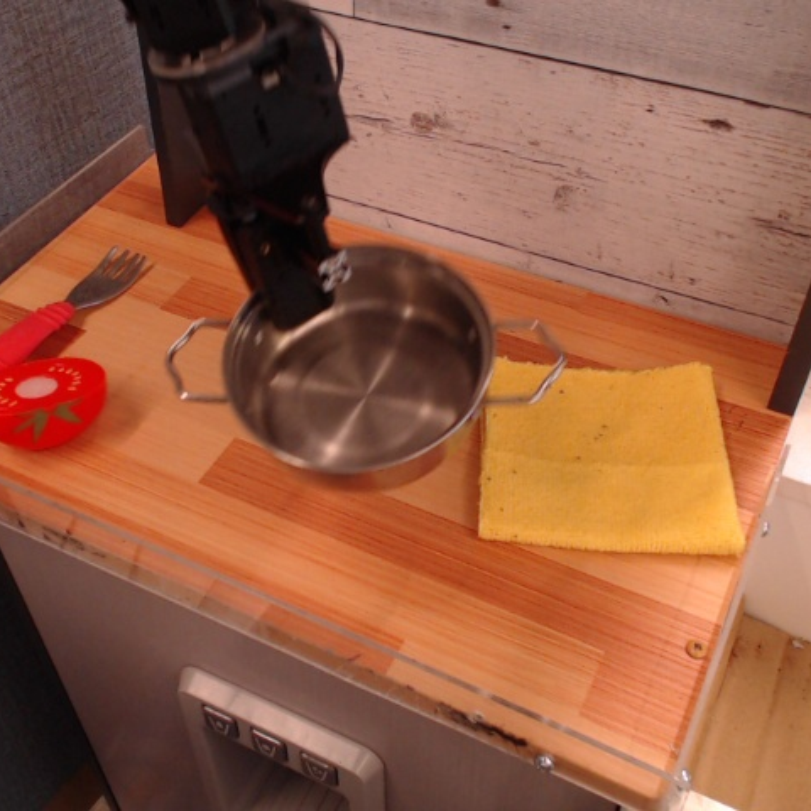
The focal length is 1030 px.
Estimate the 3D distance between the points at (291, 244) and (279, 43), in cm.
6.5
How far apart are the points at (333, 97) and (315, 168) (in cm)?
2.8
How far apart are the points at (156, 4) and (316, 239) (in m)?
0.088
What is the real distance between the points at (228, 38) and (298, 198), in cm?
5.4
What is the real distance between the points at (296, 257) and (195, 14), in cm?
8.4
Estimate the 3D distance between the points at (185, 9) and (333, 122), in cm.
6.4
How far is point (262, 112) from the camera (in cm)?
34.4
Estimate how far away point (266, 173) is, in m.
0.354
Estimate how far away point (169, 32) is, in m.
0.326
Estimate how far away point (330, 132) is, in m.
0.360
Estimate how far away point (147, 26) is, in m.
0.326
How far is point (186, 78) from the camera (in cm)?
32.6
